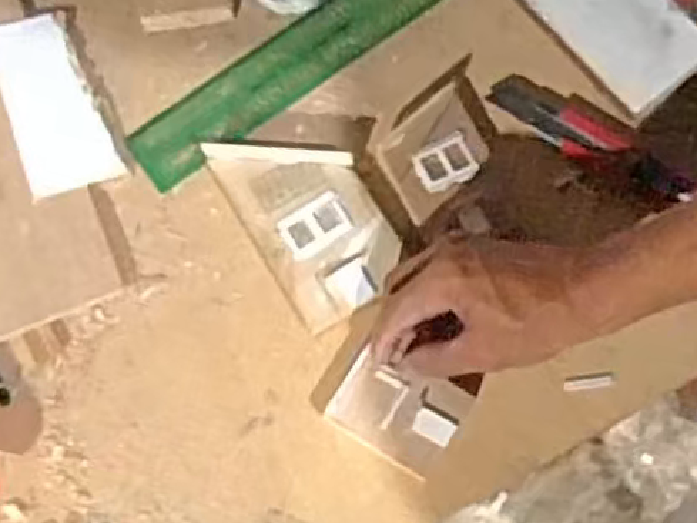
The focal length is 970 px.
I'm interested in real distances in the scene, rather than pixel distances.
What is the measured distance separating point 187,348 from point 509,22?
30.3cm

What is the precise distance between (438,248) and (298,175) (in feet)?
0.420

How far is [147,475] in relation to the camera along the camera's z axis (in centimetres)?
59.2

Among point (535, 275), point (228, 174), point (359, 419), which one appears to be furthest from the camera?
point (228, 174)

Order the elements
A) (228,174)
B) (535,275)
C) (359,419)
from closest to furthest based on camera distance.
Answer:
(535,275) → (359,419) → (228,174)

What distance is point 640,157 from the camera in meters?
0.616

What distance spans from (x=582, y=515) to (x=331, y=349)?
0.860 metres

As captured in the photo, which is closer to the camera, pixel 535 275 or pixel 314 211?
pixel 535 275

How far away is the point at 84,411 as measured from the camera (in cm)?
60.7

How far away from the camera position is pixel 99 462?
59.6cm

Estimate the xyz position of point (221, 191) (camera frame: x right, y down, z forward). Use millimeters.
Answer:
(-81, -45, 634)

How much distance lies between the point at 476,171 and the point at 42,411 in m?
0.308

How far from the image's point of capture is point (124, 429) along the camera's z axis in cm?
60.2

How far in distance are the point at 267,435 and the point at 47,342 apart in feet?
0.497

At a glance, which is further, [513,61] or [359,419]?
[513,61]

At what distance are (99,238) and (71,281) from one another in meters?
0.032

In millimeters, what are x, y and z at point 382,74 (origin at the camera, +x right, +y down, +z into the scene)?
(24, -126, 660)

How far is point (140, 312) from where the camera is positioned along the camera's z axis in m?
0.624

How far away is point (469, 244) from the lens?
52.9cm

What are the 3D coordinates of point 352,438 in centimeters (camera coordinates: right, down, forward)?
(0.3, 10.6, 57.8)

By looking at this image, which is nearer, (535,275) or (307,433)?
(535,275)

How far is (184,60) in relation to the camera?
26.38 inches

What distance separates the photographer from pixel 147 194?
0.645m
